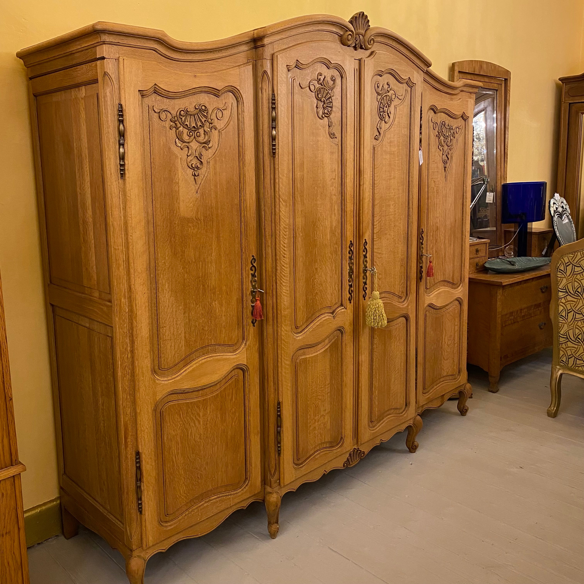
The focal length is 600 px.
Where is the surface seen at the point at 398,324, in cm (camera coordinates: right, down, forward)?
(48, 15, 271)

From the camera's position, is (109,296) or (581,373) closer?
(109,296)

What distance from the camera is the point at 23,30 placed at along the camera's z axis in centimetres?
197

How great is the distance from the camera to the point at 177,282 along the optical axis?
1870 mm

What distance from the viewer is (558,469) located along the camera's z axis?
2.74 meters

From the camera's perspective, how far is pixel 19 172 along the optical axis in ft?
6.73

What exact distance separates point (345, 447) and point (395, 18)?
7.62 feet

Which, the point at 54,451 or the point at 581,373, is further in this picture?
the point at 581,373

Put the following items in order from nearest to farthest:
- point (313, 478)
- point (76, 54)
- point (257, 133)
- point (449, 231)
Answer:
point (76, 54), point (257, 133), point (313, 478), point (449, 231)

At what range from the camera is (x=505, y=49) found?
420 cm

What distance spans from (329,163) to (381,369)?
3.12 ft

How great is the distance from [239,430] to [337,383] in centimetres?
50

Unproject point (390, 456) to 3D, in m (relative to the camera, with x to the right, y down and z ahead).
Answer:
(0.47, 0.79, 2.90)

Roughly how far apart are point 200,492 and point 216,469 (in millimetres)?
92

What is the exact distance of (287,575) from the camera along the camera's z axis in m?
2.04

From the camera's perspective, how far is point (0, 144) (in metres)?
1.99

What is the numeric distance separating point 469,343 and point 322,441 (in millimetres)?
1675

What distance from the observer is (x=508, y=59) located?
424 cm

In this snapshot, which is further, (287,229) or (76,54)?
(287,229)

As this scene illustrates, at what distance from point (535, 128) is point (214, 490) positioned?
3.85 metres

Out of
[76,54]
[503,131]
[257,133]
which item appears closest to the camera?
[76,54]

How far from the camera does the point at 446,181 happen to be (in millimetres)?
2910

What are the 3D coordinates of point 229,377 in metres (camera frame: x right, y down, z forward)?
(-0.21, 0.29, 2.07)
